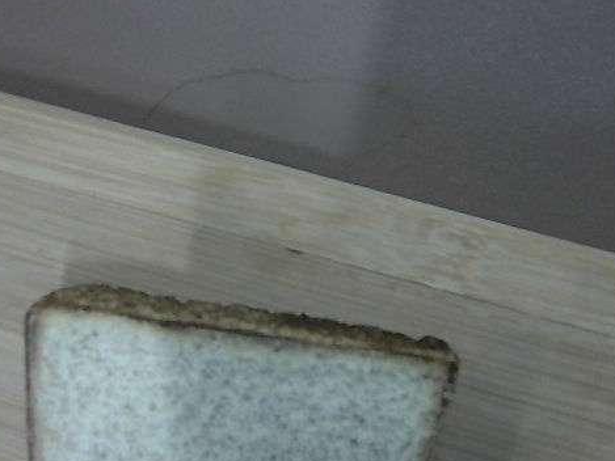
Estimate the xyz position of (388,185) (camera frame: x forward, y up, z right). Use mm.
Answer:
(168, 13, 23)

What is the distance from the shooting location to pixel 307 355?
0.15 metres

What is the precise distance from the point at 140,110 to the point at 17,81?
0.04 metres

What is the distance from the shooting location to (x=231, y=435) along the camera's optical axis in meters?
0.16

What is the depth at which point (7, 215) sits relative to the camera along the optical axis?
0.571 ft

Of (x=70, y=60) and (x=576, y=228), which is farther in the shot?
(x=70, y=60)

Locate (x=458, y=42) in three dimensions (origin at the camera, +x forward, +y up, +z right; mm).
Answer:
(158, 50, 40)

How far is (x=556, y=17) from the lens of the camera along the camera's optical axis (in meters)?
0.15

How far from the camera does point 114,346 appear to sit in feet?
0.52

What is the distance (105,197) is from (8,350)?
0.06 metres

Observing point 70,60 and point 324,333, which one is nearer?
point 324,333

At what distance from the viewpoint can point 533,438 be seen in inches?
6.18

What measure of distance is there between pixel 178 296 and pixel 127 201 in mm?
29

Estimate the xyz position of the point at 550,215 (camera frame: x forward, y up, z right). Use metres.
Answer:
(0.161, 0.004, 0.066)

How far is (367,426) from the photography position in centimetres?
15.3

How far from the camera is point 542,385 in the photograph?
154 mm

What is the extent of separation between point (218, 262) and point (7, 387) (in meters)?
0.08

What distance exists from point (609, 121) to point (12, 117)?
0.16m

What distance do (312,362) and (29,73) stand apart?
120mm

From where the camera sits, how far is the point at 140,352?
15.9 cm

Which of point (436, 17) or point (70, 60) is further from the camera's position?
point (70, 60)
